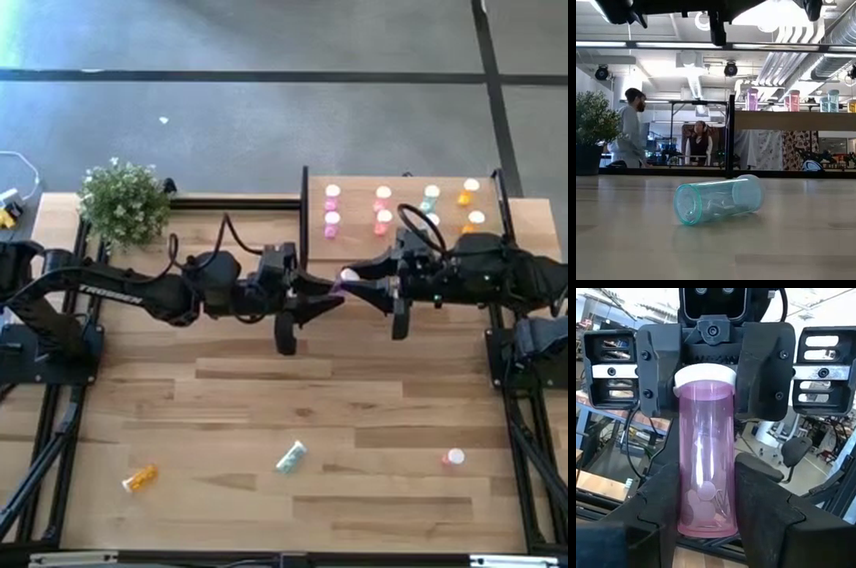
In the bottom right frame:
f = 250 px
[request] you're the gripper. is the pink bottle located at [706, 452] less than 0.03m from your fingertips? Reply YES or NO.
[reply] YES.
